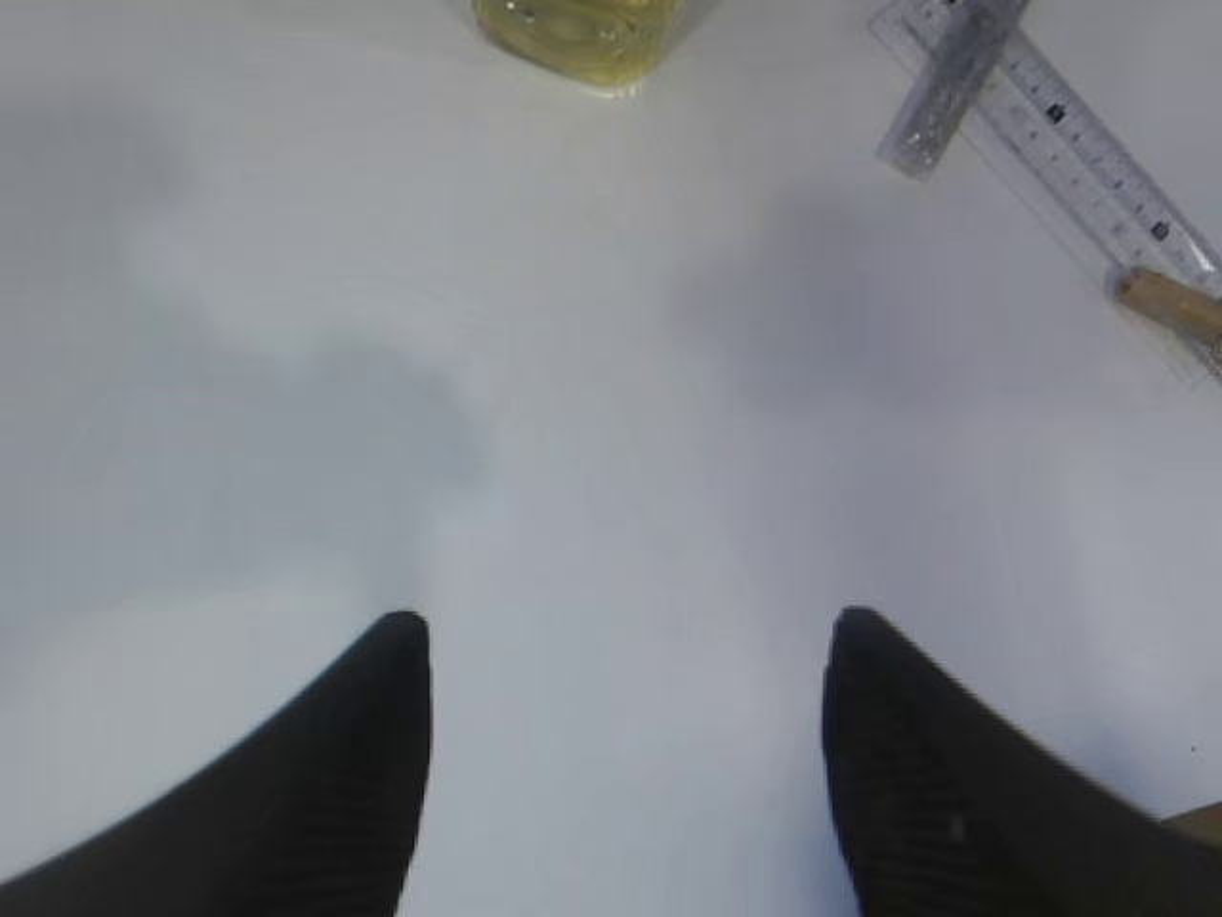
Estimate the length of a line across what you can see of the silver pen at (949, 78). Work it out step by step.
Actual size ≈ 2.1 cm
Endpoints: (923, 65), (979, 94)
Size in the image = √((979 - 923)² + (94 - 65)²) = 63 px
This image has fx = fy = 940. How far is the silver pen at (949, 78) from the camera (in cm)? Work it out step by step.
Depth = focal length · actual size / size in the image = 940 · 2.1 / 63 = 31.3 cm
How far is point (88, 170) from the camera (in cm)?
27.7
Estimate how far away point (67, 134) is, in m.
0.28
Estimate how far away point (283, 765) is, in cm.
8.2
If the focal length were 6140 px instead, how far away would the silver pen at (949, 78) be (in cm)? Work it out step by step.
Depth = focal length · actual size / size in the image = 6140 · 2.1 / 63 = 204.7 cm
